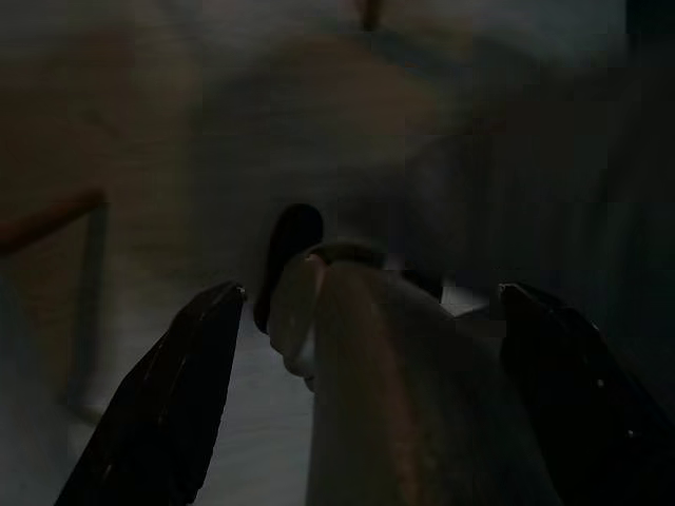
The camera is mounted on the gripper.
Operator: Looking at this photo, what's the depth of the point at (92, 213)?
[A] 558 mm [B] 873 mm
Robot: [A] 558 mm
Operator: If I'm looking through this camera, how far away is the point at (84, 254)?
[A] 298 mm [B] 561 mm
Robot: [B] 561 mm
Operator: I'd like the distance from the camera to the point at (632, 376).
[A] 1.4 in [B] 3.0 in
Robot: [B] 3.0 in
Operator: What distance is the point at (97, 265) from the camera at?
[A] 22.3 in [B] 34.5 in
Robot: [A] 22.3 in
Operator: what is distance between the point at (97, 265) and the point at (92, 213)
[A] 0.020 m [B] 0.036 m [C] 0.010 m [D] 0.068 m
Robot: [D] 0.068 m
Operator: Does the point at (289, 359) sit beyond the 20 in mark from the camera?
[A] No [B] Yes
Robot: [A] No
